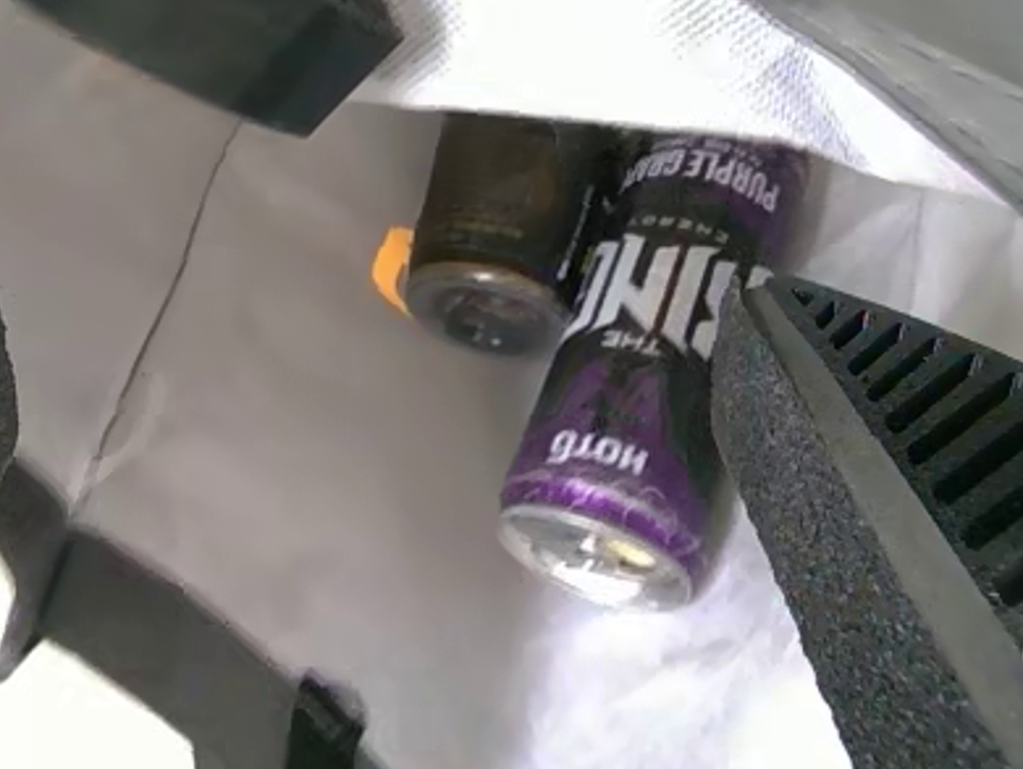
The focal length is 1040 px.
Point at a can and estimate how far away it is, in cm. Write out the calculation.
Location: (515, 182)
Edge pixels: (421, 214), (578, 247)
Span in pixels = √((578 − 421)² + (247 − 214)²) = 160 px
Actual span ≈ 5.3 cm
Depth = focal length × actual span / span in pixels = 1040 × 5.3 / 160 = 34.5 cm
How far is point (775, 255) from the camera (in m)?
0.333
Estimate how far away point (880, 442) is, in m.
0.084
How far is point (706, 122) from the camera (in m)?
0.147
